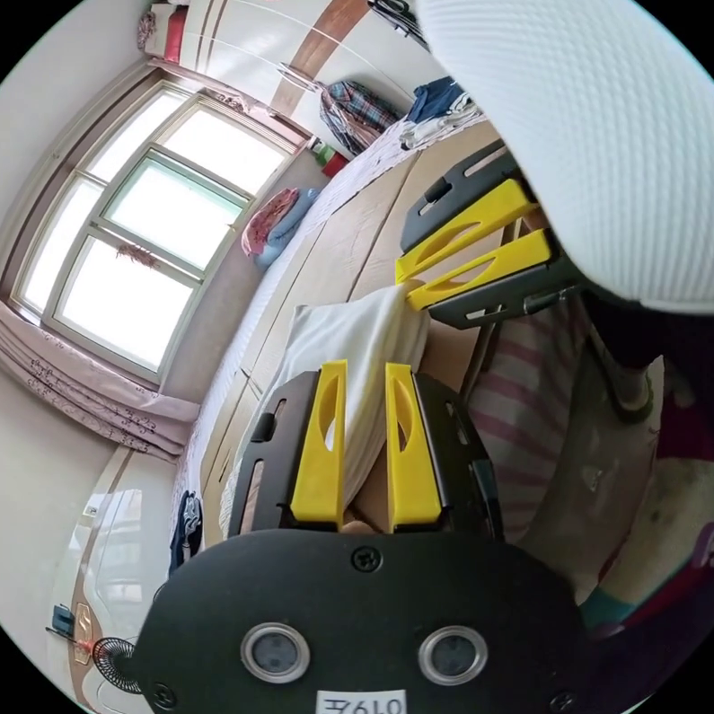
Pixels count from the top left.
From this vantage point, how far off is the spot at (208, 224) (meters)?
2.586 m
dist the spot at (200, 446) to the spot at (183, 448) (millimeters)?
1058 mm
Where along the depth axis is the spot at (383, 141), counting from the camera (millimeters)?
1226 mm
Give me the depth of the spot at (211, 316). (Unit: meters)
2.515 m
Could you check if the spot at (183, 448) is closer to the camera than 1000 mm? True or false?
False
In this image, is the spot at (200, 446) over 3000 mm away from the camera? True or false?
False
